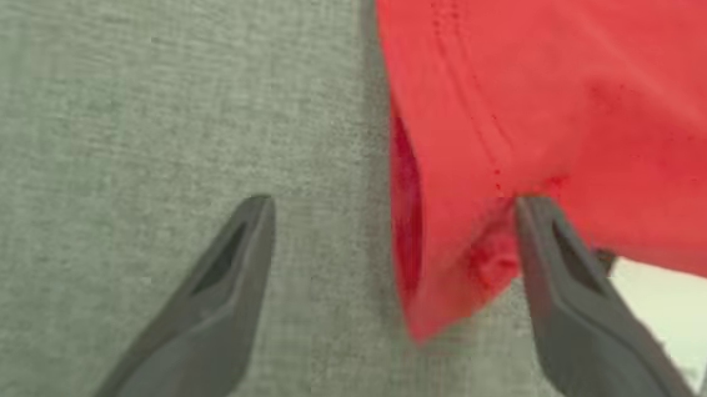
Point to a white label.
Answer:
(665, 318)

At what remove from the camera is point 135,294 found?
0.103 meters

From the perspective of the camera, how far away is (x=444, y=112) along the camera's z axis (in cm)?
11.2

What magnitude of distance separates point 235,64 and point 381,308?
5.3 cm

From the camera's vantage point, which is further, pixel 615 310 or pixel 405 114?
pixel 405 114

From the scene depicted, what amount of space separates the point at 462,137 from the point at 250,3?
0.049 meters

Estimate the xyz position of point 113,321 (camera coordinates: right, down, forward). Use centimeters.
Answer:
(-3.8, 1.9, 10.1)

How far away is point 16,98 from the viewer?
0.342 feet

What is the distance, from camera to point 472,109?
11.3 centimetres

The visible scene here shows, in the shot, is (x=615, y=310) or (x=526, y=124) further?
(x=526, y=124)

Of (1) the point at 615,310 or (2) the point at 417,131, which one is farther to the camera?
(2) the point at 417,131

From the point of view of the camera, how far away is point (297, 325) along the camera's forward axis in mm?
108

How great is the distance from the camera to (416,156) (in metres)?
0.107

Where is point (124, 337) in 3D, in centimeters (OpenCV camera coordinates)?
(-3.7, 2.2, 10.1)

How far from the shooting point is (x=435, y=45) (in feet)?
0.395

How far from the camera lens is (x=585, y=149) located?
118 millimetres

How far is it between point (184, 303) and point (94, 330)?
0.087 ft

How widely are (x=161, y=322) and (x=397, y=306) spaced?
4.7 centimetres
